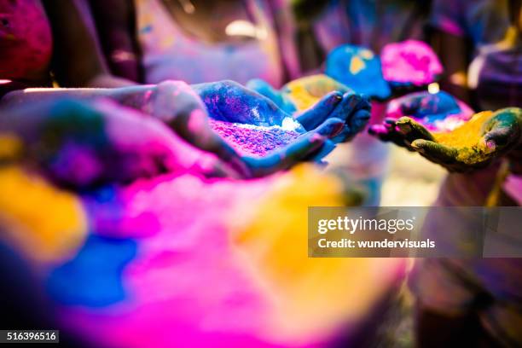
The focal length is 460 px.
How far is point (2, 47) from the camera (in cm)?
46.7
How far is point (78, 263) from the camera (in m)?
0.35
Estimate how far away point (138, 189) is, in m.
0.35
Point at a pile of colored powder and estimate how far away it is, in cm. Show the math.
Pixel: (253, 137)
Edges: (211, 126), (294, 139)
Apparent span = sqrt((294 - 211)^2 + (139 - 126)^2) = 84 px
Actual span ≈ 7.5 cm
Distance = focal length * actual span / apparent span = 460 * 7.5 / 84 = 41.1 cm
